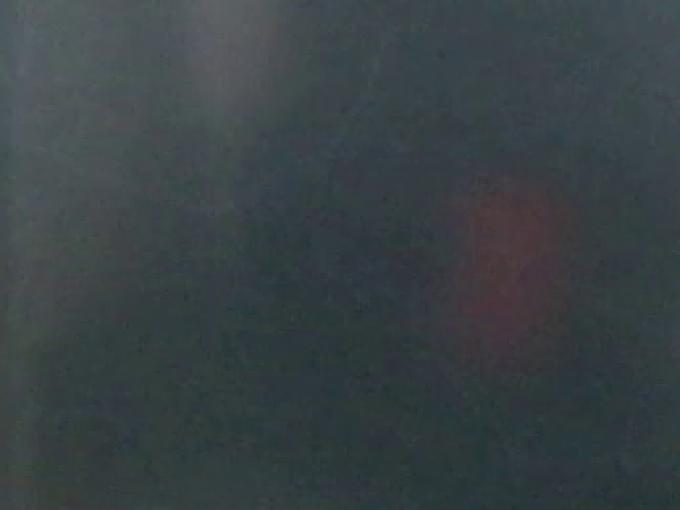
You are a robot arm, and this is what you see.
Let me check the distance from pixel (521, 416) to the slab at pixel (531, 358).
approximately 0.4 centimeters

Please report the distance between the lens and the slab at pixel (531, 358).
approximately 6.3 centimeters

What distance is pixel (303, 479) from the camera at?
approximately 6.9 centimeters

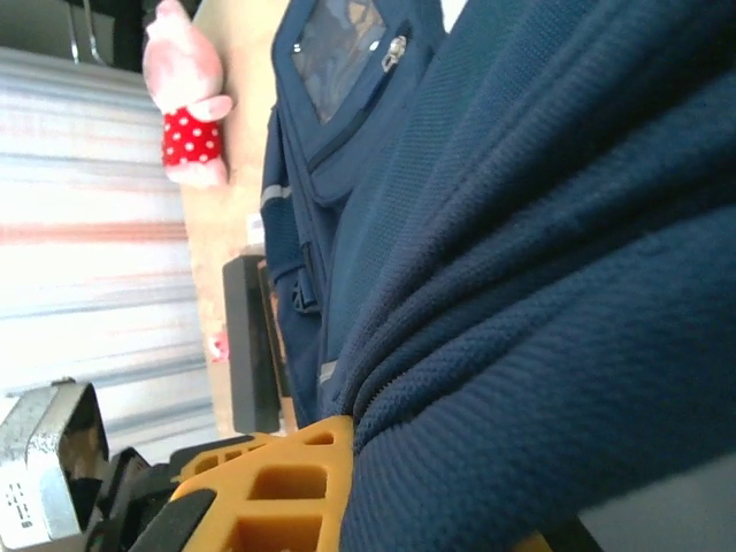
Let me check the distance from the pink plush toy at pixel (190, 104) to pixel (359, 29).
approximately 33.6 centimeters

Please report the distance between the lens and the pink plush toy at pixel (190, 104).
approximately 53.7 centimeters

What distance is pixel (266, 299) from the camera at?
approximately 49.2 centimeters

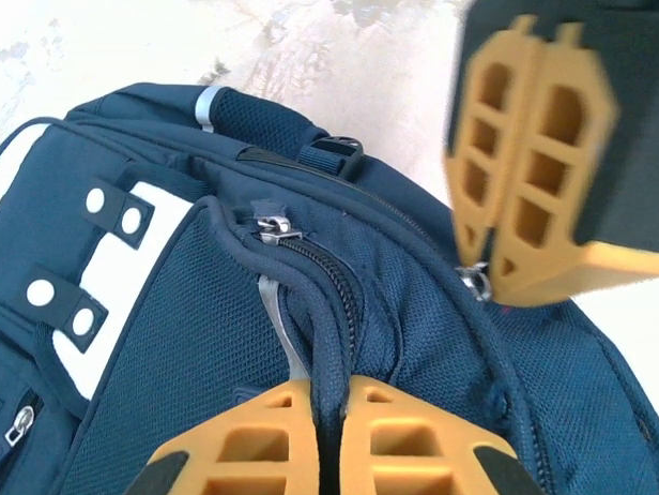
Let me check the distance from the fabric ridge at pixel (325, 313) to pixel (346, 263).
approximately 2.8 centimeters

Please report the distance between the lens and pixel (350, 237).
approximately 12.5 centimeters

What distance is the fabric ridge at pixel (325, 313) from the camera at?
approximately 8.8 centimeters

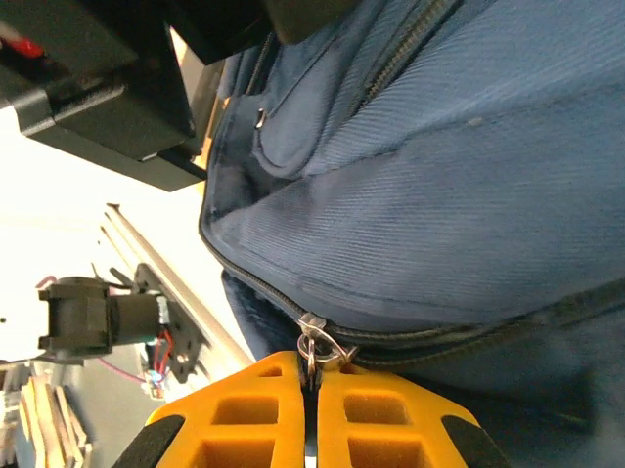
Let me check the distance from the zipper at pixel (469, 327) to pixel (379, 322).
approximately 1.6 centimeters

Please report the distance between the lens and the zipper at pixel (469, 327).
approximately 6.8 centimeters

What distance is pixel (119, 335) from the camera at?
approximately 44.7 centimeters

